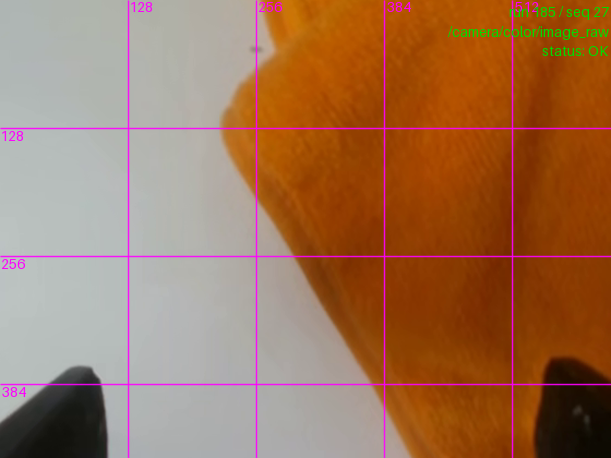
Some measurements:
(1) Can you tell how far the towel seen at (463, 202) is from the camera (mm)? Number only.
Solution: 159
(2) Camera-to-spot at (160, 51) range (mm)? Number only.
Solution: 171
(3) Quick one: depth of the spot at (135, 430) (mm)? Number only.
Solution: 193
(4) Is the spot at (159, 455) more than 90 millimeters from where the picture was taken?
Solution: Yes.
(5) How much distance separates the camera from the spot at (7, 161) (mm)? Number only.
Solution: 180
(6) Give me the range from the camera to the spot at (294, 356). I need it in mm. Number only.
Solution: 185
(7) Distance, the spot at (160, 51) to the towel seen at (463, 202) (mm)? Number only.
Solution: 85
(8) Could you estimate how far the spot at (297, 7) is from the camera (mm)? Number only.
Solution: 162
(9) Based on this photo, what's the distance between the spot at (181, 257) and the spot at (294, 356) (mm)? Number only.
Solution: 41
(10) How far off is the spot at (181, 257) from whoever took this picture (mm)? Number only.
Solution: 182
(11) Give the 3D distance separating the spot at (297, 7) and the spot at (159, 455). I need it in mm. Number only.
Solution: 130
